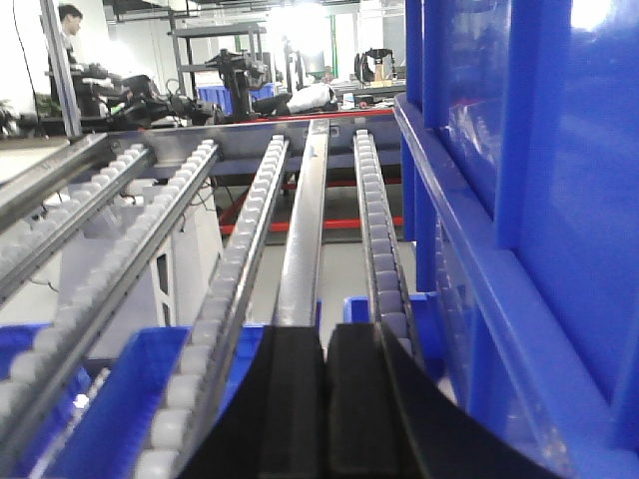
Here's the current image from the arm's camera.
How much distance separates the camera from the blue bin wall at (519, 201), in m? ~0.196 meters.
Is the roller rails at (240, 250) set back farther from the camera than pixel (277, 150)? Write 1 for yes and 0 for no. 0
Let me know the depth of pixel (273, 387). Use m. ~0.094 meters.
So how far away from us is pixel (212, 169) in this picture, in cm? ~100.0 centimeters.
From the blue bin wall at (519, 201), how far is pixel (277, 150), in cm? ~74.4 centimeters.
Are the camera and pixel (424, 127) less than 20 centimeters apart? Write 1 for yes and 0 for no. 0
